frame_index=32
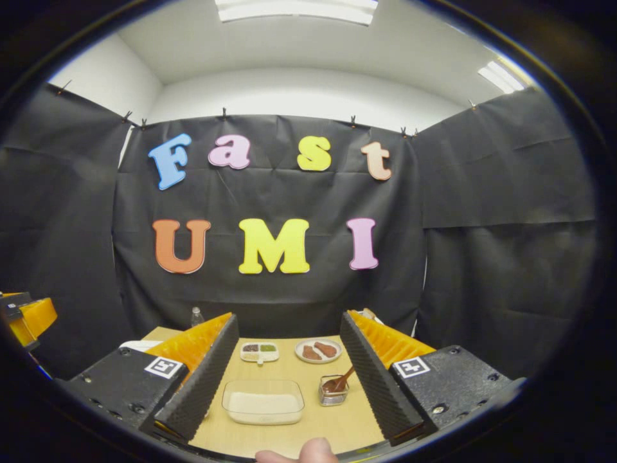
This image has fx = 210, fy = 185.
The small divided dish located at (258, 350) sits 726mm from the camera.
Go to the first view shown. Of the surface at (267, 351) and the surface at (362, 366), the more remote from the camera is the surface at (267, 351).
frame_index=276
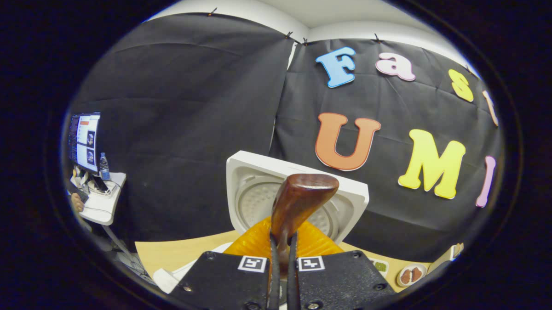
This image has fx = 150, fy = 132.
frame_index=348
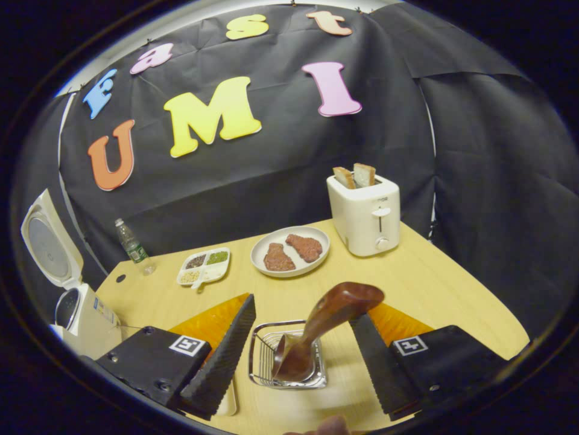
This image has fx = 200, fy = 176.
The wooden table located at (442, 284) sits 254mm from the camera.
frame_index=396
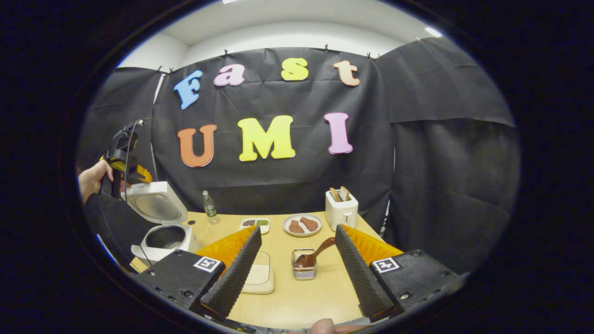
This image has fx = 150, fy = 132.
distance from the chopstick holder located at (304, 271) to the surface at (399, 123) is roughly 1170mm
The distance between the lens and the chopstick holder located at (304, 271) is 344mm.
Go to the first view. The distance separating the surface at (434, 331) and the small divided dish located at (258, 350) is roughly 1017mm.
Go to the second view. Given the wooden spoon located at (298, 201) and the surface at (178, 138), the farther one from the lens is the surface at (178, 138).
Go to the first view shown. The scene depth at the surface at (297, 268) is 1026mm.
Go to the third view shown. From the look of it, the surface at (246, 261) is 482mm from the camera.
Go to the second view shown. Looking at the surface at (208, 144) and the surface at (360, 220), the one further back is the surface at (208, 144).
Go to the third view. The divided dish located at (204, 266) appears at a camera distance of 481mm.
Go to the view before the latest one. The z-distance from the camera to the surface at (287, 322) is 184mm.
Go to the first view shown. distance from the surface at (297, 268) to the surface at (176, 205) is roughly 724mm
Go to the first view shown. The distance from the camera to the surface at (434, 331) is 943mm.
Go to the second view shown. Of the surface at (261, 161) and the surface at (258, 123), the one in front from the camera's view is the surface at (261, 161).
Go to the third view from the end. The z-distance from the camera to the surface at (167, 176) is 689mm.
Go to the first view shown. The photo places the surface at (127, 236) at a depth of 731mm.
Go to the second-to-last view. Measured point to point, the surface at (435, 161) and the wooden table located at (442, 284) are 732mm apart.
